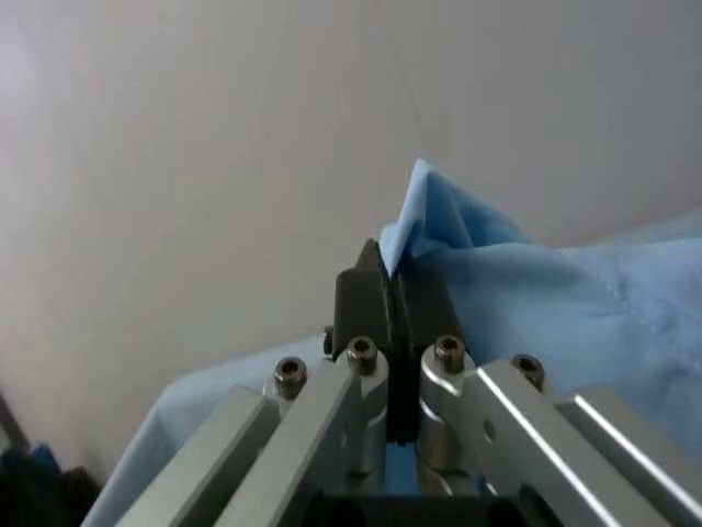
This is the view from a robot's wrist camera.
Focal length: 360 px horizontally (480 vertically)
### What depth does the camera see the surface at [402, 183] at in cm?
62.8 centimetres

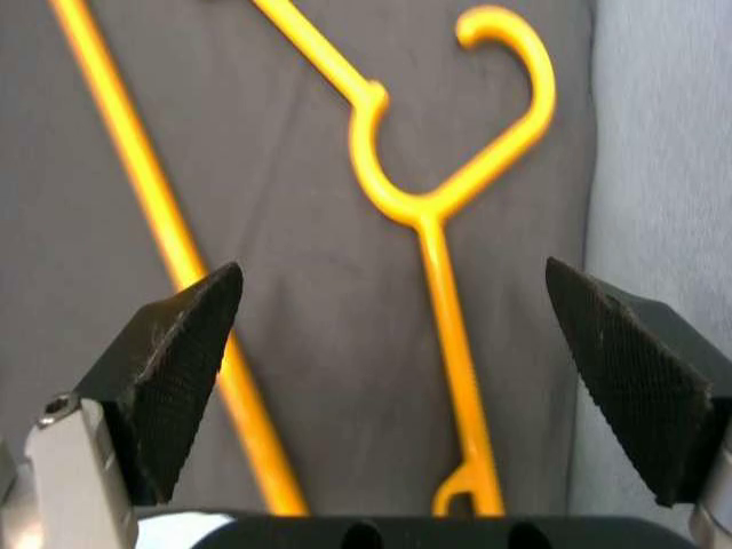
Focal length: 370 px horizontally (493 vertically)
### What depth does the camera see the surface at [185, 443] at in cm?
8.7 centimetres

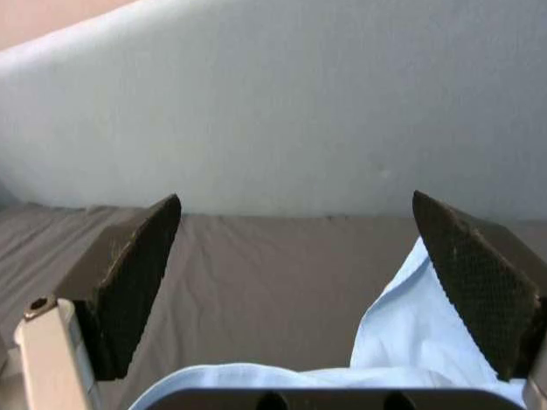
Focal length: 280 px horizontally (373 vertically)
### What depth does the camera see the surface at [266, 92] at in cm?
53.2 centimetres

